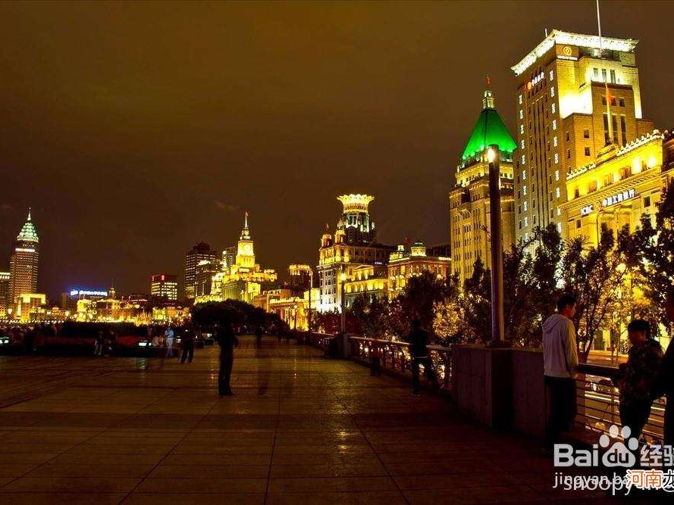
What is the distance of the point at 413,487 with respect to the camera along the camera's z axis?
21.7ft

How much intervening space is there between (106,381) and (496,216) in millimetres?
12297

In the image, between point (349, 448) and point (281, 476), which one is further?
point (349, 448)

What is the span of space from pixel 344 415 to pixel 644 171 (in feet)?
217

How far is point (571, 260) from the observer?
147ft

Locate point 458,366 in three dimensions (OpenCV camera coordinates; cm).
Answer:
(238, 223, 1202)

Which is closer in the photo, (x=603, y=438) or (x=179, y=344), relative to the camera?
(x=603, y=438)

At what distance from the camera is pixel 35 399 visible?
43.8ft

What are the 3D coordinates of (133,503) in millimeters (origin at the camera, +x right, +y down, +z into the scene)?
(-1950, 2418, 5954)

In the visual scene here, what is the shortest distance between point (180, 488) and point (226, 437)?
280 centimetres

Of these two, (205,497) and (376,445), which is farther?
(376,445)

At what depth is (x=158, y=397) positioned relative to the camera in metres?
14.0

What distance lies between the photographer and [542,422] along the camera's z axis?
880 cm

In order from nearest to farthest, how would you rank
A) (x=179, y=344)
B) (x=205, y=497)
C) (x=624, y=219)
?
(x=205, y=497), (x=179, y=344), (x=624, y=219)

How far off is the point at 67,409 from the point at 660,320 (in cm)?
3267

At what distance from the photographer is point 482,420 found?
10394 mm

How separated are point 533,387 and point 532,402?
230mm

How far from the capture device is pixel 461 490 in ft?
21.1

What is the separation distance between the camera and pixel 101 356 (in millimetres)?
32162

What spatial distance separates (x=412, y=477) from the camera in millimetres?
7022

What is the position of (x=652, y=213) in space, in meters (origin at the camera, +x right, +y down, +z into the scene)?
(33.96, -4.16, 65.53)

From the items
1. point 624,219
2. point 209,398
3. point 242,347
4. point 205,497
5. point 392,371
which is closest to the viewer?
point 205,497

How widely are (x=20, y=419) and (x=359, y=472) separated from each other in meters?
6.59
